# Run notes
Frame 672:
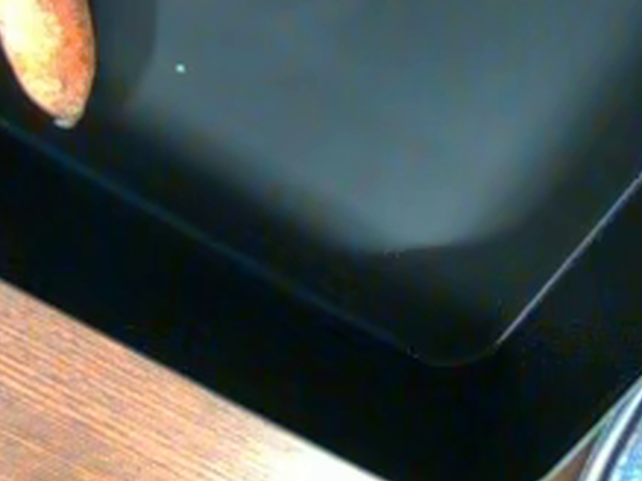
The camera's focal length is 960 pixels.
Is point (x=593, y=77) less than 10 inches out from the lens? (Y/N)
Y.
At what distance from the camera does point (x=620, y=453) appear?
10 inches.
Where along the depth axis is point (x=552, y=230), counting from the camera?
9 inches.
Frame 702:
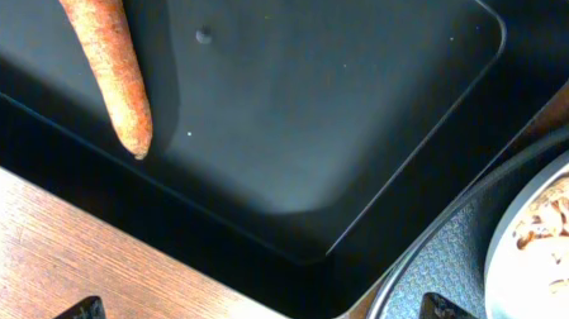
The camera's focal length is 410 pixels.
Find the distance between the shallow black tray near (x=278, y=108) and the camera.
8 inches.
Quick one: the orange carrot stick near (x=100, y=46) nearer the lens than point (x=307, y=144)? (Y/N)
Y.
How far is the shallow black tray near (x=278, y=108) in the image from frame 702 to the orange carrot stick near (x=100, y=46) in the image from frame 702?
3 inches.
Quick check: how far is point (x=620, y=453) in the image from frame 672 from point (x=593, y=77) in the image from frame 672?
4 inches.
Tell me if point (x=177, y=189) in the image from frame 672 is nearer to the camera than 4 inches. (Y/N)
N.
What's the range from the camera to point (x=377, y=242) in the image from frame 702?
9 inches.
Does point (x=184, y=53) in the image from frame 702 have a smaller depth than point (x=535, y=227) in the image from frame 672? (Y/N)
Y.
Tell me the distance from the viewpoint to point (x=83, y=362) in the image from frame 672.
10 inches.
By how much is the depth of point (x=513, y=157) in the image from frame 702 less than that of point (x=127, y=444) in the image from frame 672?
2 inches.
